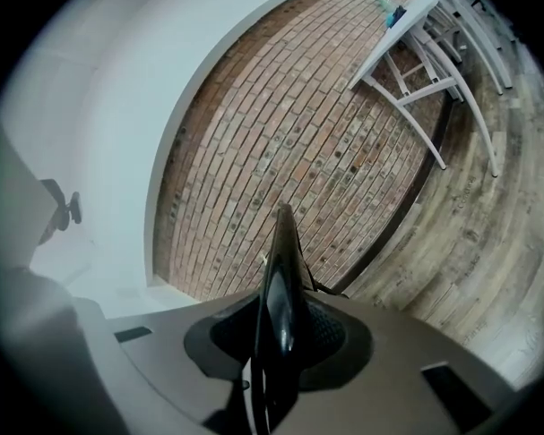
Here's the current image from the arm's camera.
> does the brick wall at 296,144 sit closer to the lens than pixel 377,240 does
yes
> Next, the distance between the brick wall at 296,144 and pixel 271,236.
approximately 49.7 centimetres
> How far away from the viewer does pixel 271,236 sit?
approximately 74.9 centimetres
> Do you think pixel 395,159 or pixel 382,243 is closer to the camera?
pixel 395,159
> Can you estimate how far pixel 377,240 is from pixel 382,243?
approximately 4.1 centimetres
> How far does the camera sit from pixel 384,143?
approximately 53.7 centimetres
